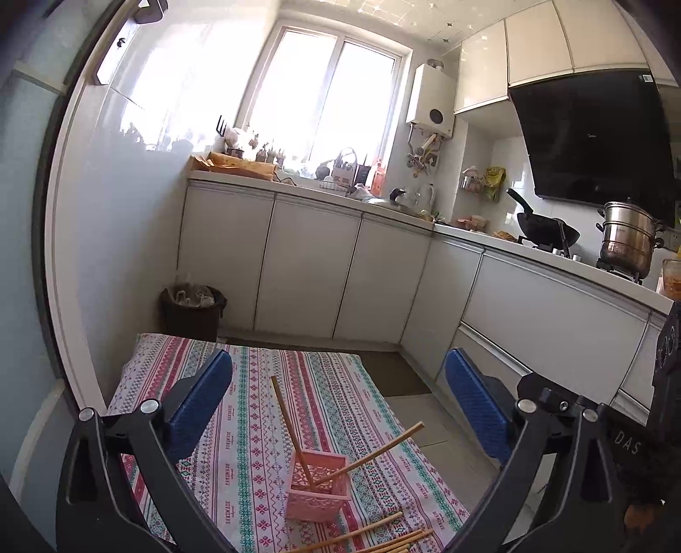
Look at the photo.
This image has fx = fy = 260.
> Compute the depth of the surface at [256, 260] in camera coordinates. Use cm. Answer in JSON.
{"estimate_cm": 110.4}
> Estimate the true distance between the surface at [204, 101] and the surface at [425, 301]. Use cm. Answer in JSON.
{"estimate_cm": 138.2}
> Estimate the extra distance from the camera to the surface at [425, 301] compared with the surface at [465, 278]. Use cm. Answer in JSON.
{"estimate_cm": 25.3}
